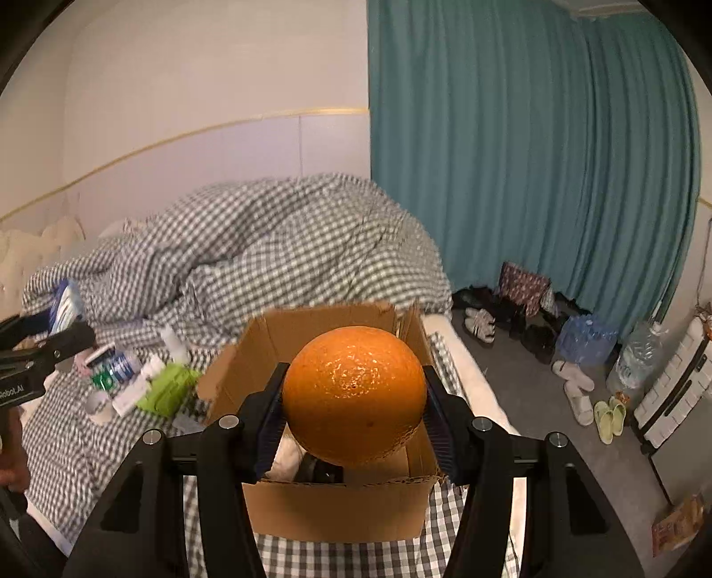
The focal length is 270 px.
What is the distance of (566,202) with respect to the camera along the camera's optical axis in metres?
1.421

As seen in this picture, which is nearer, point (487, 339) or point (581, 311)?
point (487, 339)

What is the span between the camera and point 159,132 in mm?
985

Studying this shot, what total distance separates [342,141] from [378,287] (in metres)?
0.961

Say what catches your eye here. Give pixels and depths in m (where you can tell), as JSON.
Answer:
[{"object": "green packet", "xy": [171, 391], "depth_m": 0.421}, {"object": "checked bed", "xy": [311, 560]}]

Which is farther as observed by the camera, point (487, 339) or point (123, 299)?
point (487, 339)

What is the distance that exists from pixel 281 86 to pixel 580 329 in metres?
1.987

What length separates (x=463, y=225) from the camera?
1.524 metres

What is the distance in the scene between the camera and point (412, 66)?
3.281ft

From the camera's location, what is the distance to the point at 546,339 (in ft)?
4.323

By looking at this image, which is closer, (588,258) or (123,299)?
(123,299)

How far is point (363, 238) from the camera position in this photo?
57.2cm

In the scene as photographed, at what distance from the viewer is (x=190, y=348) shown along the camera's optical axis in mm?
572

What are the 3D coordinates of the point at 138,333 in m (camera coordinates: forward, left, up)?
(0.548, 0.570, -0.093)

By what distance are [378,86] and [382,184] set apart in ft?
1.736

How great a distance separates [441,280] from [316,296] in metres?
0.318

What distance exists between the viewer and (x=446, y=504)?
27.1 centimetres

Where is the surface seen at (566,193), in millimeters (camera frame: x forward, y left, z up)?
(1390, -1460, 730)
